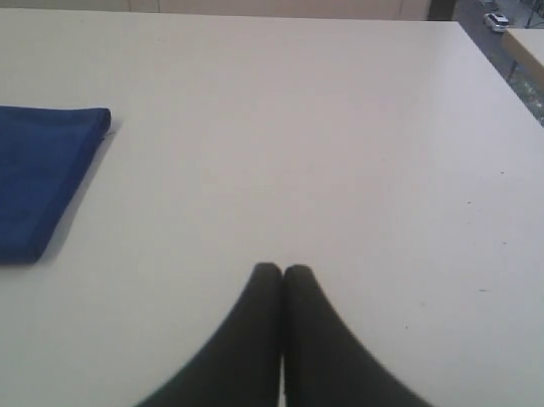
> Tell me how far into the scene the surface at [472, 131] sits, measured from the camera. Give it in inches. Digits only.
18.4
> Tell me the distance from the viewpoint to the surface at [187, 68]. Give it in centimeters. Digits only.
55.8
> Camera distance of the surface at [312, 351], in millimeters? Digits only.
81
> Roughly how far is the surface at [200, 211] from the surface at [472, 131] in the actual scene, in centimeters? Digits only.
27.1
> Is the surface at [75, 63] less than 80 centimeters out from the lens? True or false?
True.
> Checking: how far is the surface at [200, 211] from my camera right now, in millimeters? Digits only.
376
